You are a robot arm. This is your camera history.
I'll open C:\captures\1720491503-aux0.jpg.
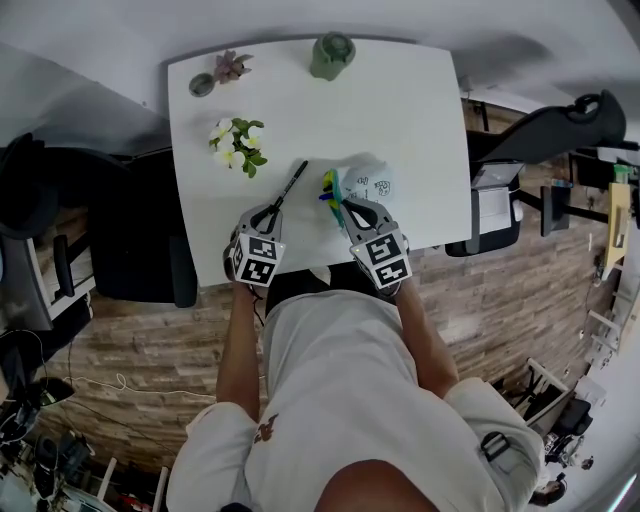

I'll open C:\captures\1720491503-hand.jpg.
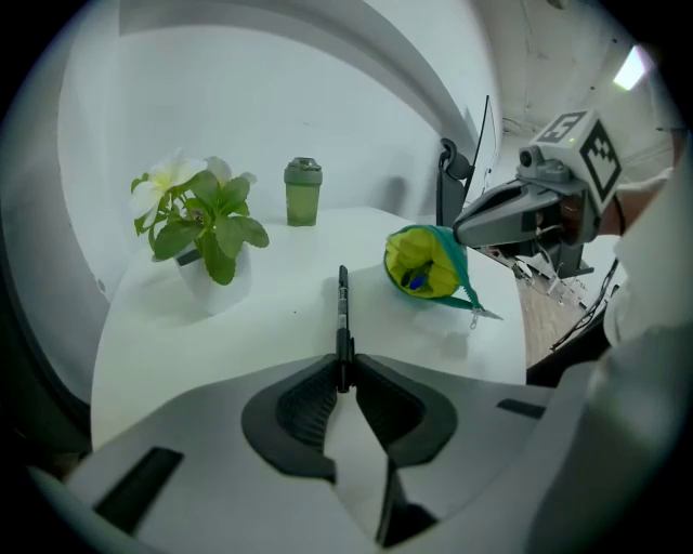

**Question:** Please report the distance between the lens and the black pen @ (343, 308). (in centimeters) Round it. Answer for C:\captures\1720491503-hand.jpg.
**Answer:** 14 cm

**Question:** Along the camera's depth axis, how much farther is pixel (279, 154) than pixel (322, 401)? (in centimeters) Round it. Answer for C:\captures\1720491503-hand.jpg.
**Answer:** 34 cm

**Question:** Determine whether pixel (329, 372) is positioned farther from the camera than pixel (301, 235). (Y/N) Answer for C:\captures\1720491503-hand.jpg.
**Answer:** N

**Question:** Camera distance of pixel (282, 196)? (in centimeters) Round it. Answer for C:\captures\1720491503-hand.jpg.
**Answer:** 50 cm

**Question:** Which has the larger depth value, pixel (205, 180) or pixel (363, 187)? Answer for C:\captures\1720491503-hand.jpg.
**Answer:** Pixel (363, 187)

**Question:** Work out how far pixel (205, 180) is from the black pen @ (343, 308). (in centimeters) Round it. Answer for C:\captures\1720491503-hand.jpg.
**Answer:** 15 cm

